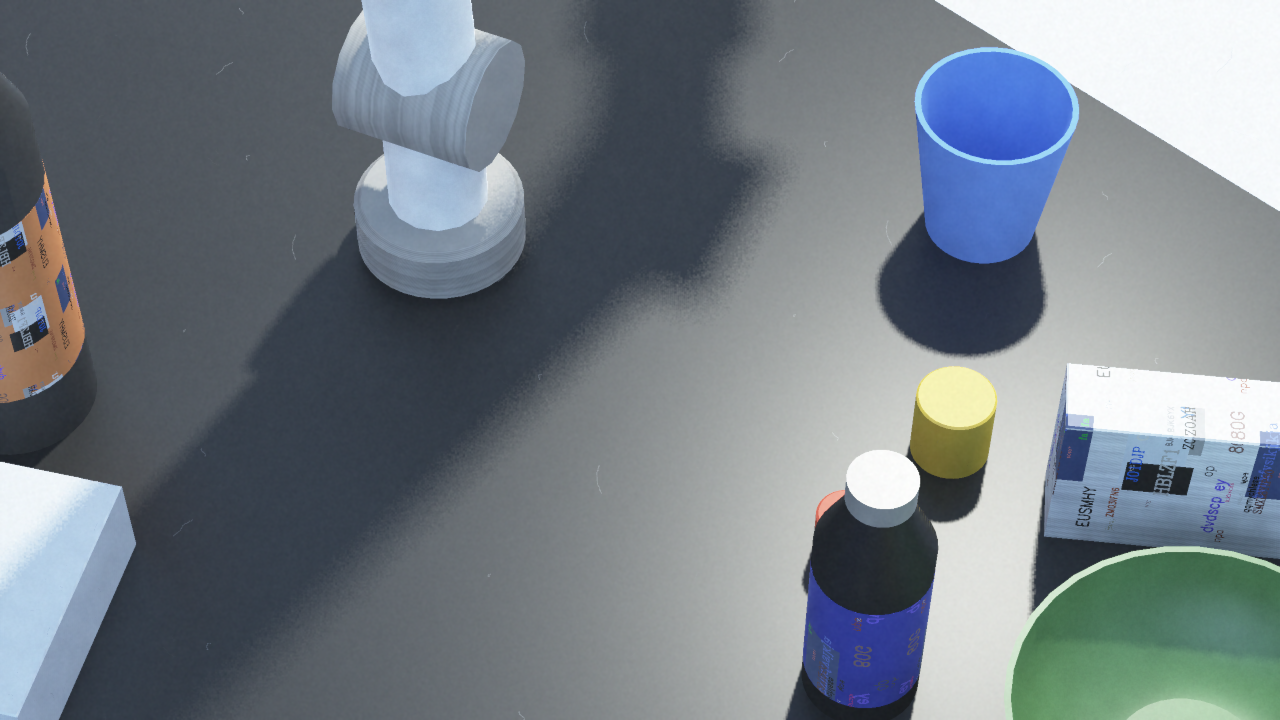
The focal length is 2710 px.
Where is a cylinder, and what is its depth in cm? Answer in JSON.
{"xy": [953, 422], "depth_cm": 125.9}
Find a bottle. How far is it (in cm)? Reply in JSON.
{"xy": [869, 593], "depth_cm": 112.3}
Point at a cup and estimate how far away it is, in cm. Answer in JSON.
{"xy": [991, 125], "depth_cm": 137.9}
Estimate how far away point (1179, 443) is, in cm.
120.1
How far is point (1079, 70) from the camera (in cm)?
233.0
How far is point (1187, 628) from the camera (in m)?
1.22
